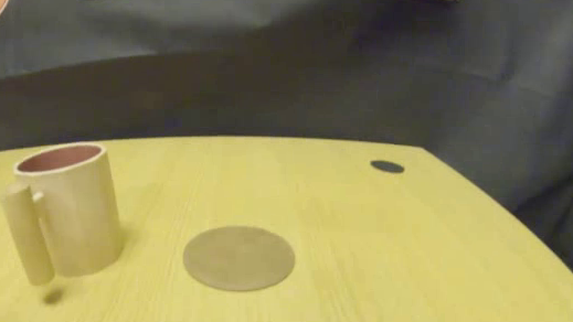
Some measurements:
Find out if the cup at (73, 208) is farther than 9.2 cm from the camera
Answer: yep
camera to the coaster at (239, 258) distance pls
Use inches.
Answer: 10.5 in
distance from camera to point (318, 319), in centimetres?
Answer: 20.9 cm
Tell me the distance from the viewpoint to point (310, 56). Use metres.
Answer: 0.589 m
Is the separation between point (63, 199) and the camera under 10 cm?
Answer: nope
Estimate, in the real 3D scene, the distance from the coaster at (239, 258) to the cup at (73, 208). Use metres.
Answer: 0.135 m
